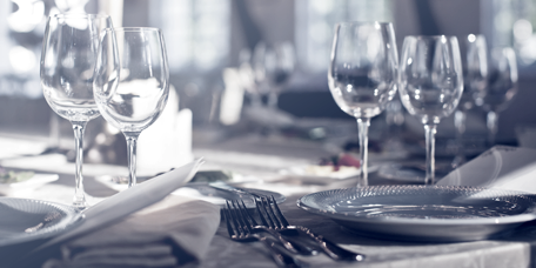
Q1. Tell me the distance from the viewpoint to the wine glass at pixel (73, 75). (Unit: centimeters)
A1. 91.6

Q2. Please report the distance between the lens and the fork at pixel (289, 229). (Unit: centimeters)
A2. 80.2

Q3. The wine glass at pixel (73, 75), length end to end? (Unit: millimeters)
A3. 208

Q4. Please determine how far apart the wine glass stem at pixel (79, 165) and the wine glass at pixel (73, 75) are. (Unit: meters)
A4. 0.096

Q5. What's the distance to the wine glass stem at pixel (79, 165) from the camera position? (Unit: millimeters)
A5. 910

